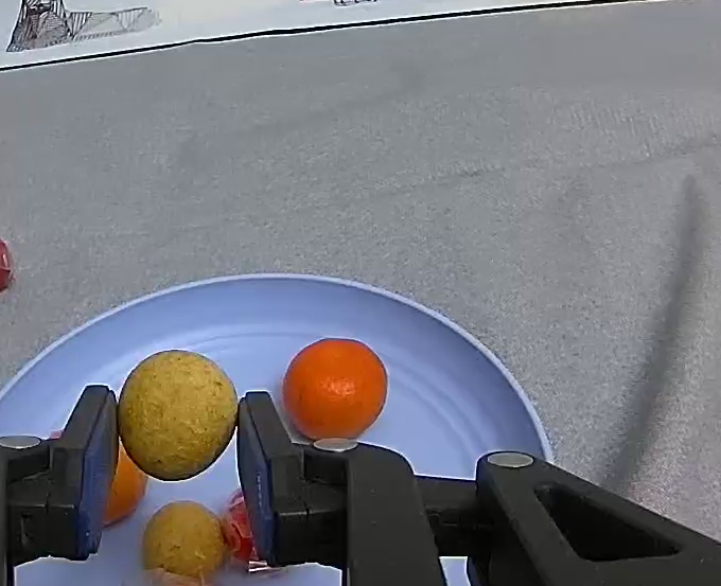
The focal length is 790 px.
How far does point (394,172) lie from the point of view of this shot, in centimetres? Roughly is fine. 42 cm
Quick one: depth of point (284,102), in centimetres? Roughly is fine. 47 cm
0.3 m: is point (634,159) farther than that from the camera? yes
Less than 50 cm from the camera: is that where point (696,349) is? yes
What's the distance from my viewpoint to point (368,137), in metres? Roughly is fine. 0.44 m
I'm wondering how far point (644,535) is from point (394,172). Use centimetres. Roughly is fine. 35 cm
